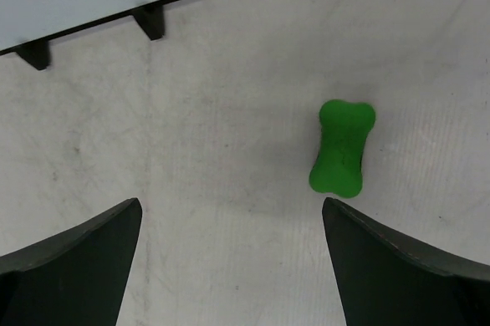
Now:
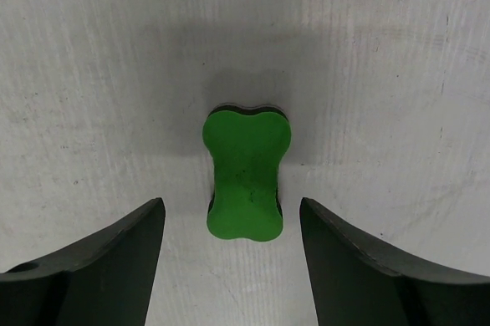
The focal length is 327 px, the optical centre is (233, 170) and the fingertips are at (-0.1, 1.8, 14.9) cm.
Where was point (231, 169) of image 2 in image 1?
[332, 139]
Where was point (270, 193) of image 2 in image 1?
[356, 160]
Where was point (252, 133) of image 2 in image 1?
[350, 115]
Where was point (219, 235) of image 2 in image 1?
[315, 188]
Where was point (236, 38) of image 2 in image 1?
[347, 63]
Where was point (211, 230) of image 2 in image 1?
[311, 183]
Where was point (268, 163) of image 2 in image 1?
[359, 136]
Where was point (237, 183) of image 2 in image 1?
[335, 148]
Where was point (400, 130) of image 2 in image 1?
[455, 132]
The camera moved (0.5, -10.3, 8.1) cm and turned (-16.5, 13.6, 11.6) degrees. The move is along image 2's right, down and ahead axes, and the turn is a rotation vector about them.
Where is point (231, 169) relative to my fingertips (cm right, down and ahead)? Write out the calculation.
In image 1: (332, 139)
Lens distortion: small
Without the rotation = (332, 139) rotated by (16.5, -13.6, -11.6) degrees = (238, 29)
Disparity in y = 29 − 169 = -140 px
Pixels from centre = 29 − 170 = -141 px
Depth = (focal length × move down − pixels from centre × move ahead) ÷ disparity = (327 × (-10.3) − (-141) × 8.1) ÷ (-140) = (-3368.1 − (-1142.1)) ÷ (-140) = -2226 ÷ (-140) = 15.9 cm
Right of the camera = (x − centre x) × depth ÷ focal length = (231 − 233) × 15.9 ÷ 327 = -0.1 cm
Down from the camera = (y − centre y) × depth ÷ focal length = (169 − 170) × 15.9 ÷ 327 = 0.0 cm
From the fingertips = (right, down, depth) − fingertips = (-0.1, 0.0, 15.9) − (-0.1, 1.8, 14.9) = (0.0, -1.8, 1.0) cm
Between the fingers? no
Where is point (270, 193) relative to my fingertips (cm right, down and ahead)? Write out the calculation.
In image 1: (356, 160)
Lens distortion: small
Without the rotation = (356, 160) rotated by (16.5, -13.6, -11.6) degrees = (264, 48)
Disparity in y = 48 − 193 = -145 px
Pixels from centre = 48 − 170 = -122 px
Depth = (focal length × move down − pixels from centre × move ahead) ÷ disparity = (327 × (-10.3) − (-122) × 8.1) ÷ (-145) = (-3368.1 − (-988.2)) ÷ (-145) = -2379.9 ÷ (-145) = 16.4 cm
Right of the camera = (x − centre x) × depth ÷ focal length = (270 − 233) × 16.4 ÷ 327 = 1.9 cm
Down from the camera = (y − centre y) × depth ÷ focal length = (193 − 170) × 16.4 ÷ 327 = 1.2 cm
From the fingertips = (right, down, depth) − fingertips = (1.9, 1.2, 16.4) − (-0.1, 1.8, 14.9) = (2.0, -0.6, 1.5) cm
Between the fingers? maybe
